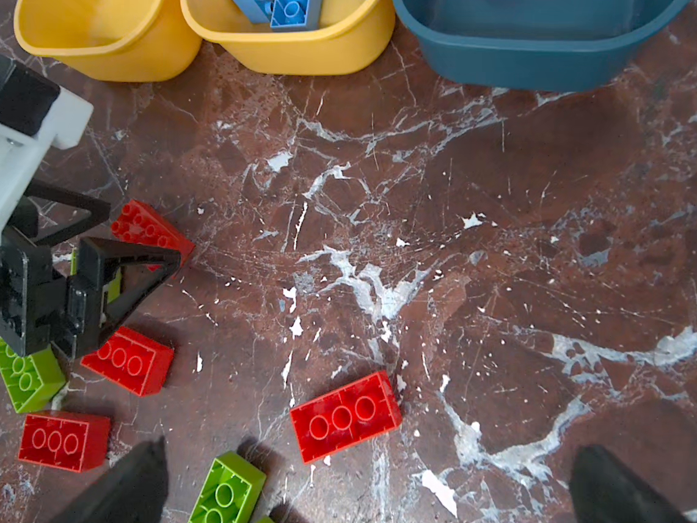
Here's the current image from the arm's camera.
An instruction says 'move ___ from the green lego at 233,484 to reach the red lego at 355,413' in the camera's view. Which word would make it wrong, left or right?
left
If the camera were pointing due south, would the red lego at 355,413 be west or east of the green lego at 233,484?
west
